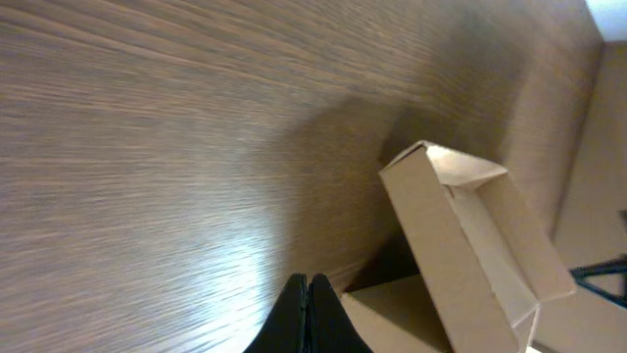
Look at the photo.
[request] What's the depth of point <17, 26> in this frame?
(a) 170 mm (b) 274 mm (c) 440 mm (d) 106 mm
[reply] d
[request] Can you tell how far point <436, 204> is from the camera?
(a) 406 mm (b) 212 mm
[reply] b
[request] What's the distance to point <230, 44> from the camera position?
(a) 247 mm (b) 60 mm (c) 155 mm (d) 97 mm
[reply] c
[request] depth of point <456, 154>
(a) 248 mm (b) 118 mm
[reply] a
